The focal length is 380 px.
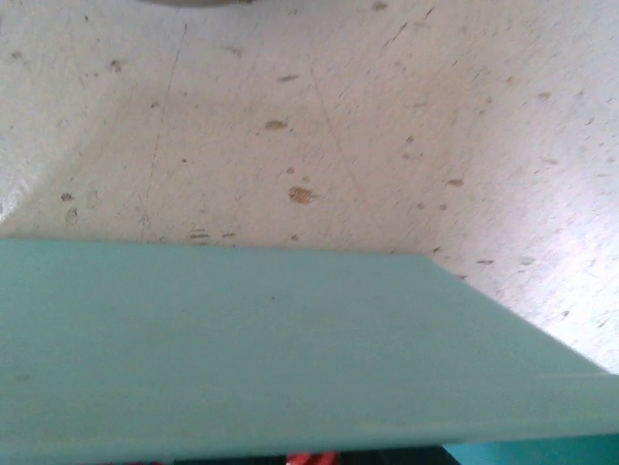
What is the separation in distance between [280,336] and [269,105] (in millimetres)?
60

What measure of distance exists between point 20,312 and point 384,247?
0.09 meters

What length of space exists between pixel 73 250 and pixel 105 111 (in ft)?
0.11

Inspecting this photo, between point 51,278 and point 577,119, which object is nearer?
point 51,278

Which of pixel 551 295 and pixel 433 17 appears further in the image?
pixel 551 295

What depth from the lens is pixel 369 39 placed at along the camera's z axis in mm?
94

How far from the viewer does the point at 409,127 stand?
0.339 feet

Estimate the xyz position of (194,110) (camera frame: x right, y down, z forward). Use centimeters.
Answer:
(-3.0, -3.2, 9.4)

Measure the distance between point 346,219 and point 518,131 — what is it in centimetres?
5.6

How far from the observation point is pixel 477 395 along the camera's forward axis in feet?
0.18

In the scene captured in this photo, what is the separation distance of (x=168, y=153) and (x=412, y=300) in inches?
2.76

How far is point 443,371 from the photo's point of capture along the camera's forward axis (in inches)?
2.34

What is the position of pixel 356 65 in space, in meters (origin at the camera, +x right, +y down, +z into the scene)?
(0.010, -0.044, 0.096)

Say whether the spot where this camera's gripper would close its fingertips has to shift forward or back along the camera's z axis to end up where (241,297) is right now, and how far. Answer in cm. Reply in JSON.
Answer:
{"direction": "back", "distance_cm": 1.9}

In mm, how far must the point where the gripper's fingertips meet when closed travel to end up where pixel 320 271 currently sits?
25

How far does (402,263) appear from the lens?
10.8 cm

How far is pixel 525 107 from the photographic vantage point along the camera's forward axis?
106 millimetres

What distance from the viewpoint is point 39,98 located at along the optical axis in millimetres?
88

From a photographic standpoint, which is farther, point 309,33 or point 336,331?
point 309,33

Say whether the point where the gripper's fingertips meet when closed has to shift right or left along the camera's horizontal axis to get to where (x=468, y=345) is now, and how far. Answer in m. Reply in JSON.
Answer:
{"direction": "right", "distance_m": 0.027}

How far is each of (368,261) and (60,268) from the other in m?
0.07

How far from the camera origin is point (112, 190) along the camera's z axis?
0.10m

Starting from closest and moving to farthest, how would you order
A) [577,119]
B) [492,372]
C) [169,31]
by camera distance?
[492,372]
[169,31]
[577,119]

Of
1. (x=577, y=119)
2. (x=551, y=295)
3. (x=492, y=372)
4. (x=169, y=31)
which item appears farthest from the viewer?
(x=551, y=295)

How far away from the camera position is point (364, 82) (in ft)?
0.32

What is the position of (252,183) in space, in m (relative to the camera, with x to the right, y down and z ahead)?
(-0.017, -0.015, 0.102)

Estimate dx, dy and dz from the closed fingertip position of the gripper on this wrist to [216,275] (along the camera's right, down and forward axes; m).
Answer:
(-0.023, -0.025, -0.010)
